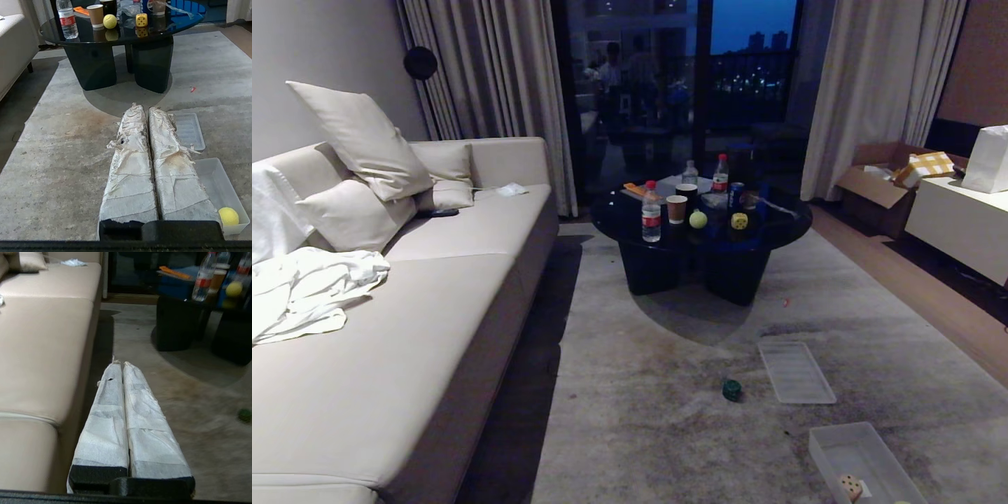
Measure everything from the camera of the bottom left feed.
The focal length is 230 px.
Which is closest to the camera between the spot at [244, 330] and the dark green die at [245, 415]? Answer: dark green die at [245, 415]
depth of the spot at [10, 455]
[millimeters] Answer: 351
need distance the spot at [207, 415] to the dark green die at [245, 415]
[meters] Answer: 0.157
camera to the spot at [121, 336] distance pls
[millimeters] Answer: 1690
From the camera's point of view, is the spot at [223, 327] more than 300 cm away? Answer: Nope
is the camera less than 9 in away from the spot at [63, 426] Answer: Nope
